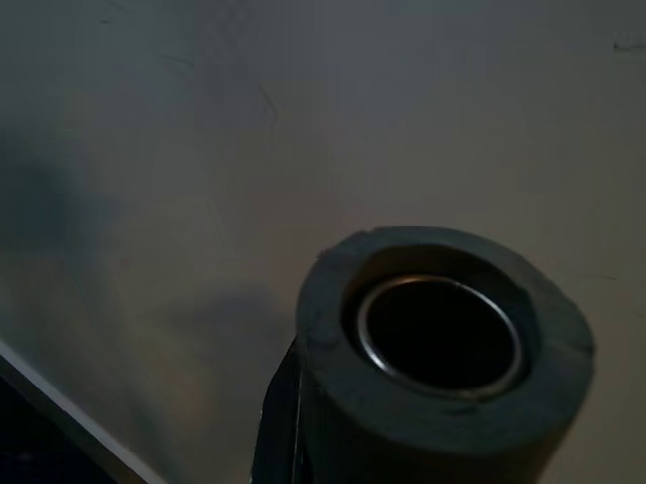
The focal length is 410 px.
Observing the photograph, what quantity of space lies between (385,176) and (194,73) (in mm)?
148

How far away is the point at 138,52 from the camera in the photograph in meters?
0.287

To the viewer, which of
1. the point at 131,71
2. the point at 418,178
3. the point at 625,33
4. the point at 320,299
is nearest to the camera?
the point at 320,299

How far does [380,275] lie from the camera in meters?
0.067

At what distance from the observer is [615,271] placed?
7.93 inches

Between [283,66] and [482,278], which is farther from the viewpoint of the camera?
[283,66]

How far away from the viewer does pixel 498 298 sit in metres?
0.067

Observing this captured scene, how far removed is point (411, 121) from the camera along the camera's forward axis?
8.66 inches

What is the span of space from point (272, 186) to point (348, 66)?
0.096m

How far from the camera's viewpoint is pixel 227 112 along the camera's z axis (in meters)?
0.273

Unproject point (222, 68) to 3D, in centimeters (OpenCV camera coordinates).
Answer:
(-6.5, -10.8, 26.1)

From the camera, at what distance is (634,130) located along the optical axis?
0.577 feet

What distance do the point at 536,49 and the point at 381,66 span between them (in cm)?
7.4

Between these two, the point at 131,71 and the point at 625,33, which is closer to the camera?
the point at 625,33

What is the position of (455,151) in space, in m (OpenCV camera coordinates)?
(0.070, -0.045, 0.215)

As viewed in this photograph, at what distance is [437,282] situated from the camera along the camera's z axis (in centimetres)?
7.0

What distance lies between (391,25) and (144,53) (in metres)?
0.180

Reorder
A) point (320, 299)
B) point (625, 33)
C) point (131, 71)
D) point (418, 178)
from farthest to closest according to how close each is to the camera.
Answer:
point (131, 71) → point (418, 178) → point (625, 33) → point (320, 299)

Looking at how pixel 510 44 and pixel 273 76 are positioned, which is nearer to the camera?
pixel 510 44

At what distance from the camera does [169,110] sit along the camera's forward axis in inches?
11.65

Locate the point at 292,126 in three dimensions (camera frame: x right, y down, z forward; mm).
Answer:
(-19, -69, 255)

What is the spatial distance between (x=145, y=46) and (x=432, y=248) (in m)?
0.289
